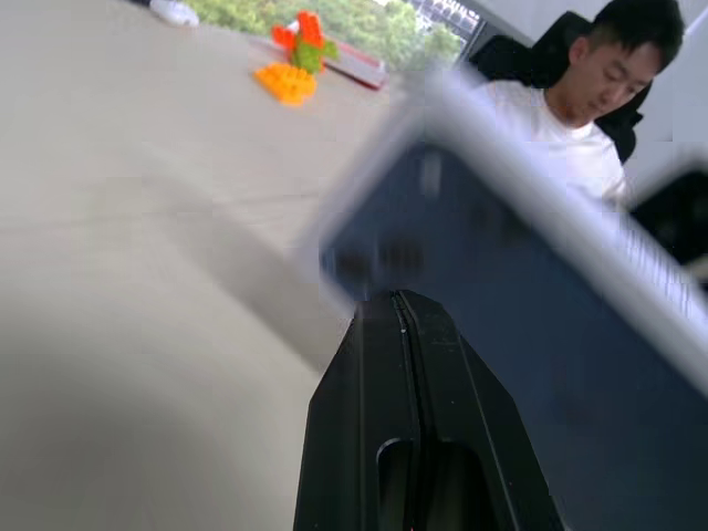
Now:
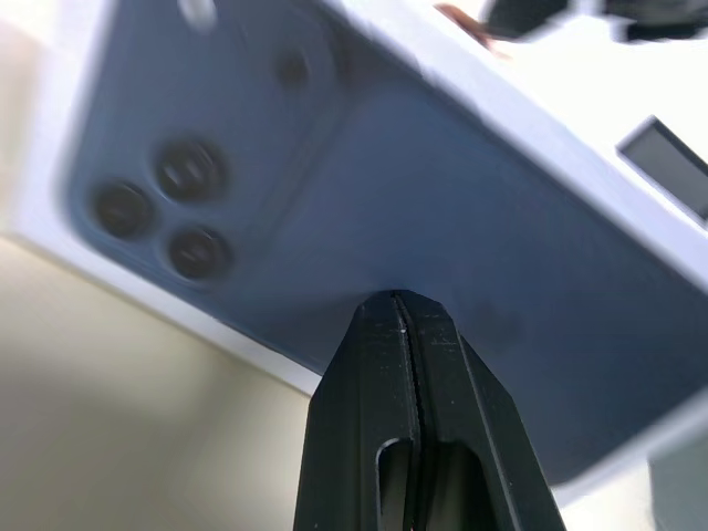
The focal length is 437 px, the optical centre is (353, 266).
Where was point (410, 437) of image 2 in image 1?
on the gripper
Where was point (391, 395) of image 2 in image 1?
on the gripper
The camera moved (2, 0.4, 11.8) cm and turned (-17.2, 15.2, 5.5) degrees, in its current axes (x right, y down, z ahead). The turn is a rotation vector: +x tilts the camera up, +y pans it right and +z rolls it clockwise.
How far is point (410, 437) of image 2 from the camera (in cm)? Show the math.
In image 1: it moves with the camera, so can't triangulate
Depth by eye ≈ 5.6 cm
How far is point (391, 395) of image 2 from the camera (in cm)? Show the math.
In image 1: it moves with the camera, so can't triangulate
Depth by eye ≈ 6.1 cm
